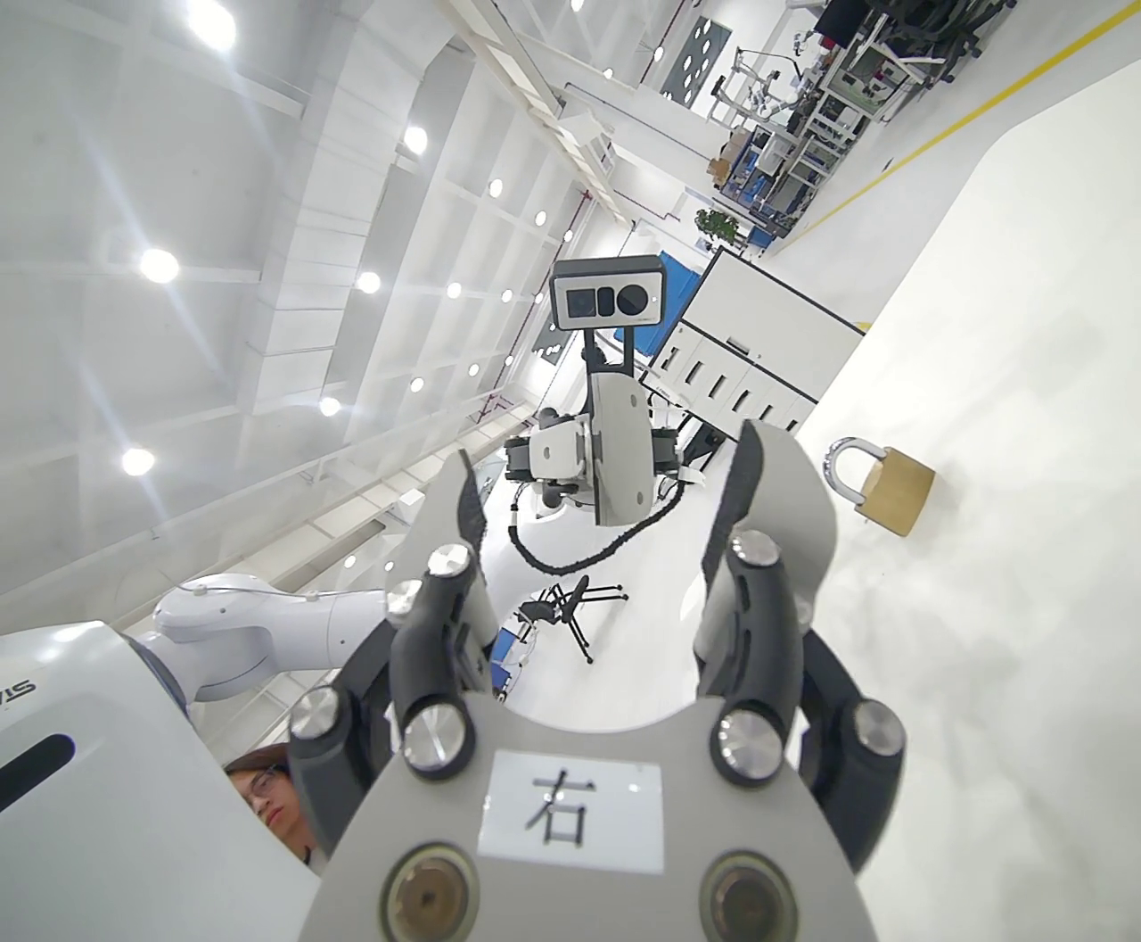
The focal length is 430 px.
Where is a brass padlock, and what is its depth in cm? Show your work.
Position in the image: (893, 495)
Endpoints: (857, 511), (892, 449)
Size in pixels = sqrt((892 - 857)**2 + (511 - 449)**2) = 71 px
Real size ~ 4.7 cm
Distance = focal length * real size / size in pixels = 430 * 4.7 / 71 = 28.5 cm
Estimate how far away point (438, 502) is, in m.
0.110
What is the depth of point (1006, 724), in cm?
16.3
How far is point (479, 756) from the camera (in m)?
0.061
